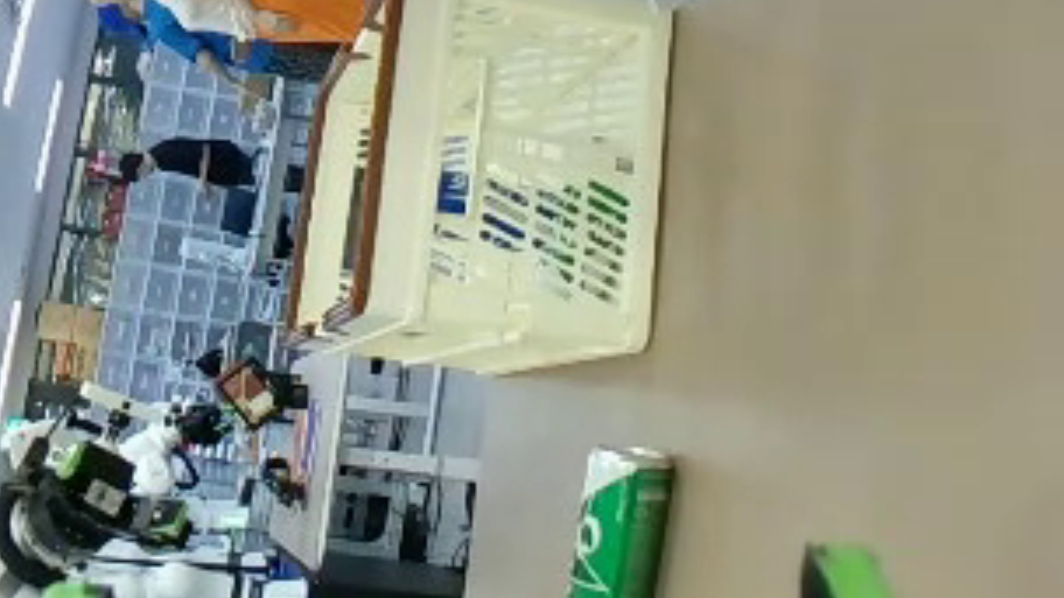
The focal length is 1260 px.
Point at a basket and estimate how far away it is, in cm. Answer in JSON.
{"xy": [505, 169], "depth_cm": 83.0}
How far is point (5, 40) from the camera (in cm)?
547.3
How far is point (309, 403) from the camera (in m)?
3.709
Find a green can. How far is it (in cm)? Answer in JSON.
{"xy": [617, 550], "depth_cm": 73.5}
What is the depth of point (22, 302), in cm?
547.6
